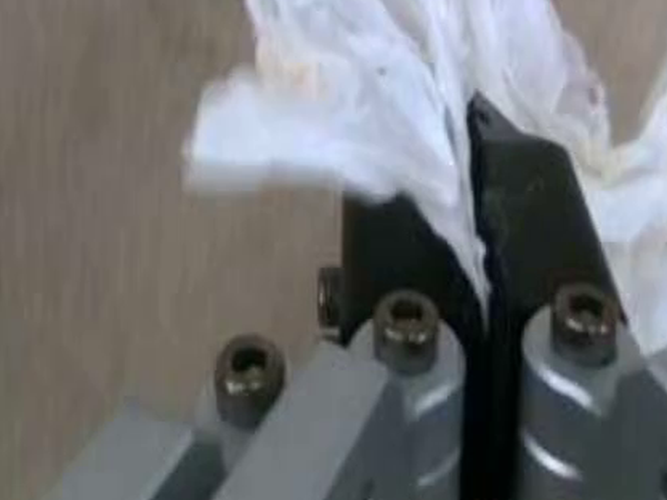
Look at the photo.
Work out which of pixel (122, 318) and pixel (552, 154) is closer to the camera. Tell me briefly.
I'd say pixel (552, 154).
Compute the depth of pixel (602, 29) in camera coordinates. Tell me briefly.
About 272 mm.
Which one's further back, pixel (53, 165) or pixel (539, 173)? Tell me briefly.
Pixel (53, 165) is farther.
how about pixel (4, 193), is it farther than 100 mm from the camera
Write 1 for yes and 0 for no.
1
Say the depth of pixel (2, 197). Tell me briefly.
The depth is 209 mm.
